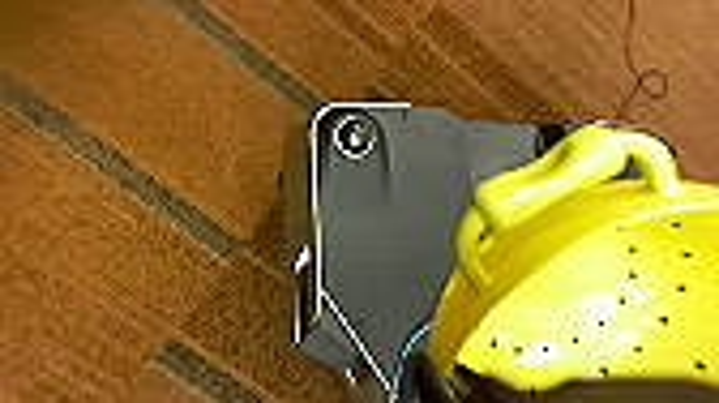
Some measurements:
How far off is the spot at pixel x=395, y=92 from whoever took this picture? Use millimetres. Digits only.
888
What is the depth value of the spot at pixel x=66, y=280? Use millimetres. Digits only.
650
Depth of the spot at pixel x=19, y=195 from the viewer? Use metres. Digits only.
0.650
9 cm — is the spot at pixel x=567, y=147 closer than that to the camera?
no
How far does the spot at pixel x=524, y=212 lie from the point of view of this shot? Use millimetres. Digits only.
137
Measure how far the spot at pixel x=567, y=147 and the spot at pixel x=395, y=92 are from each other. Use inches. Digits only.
30.9
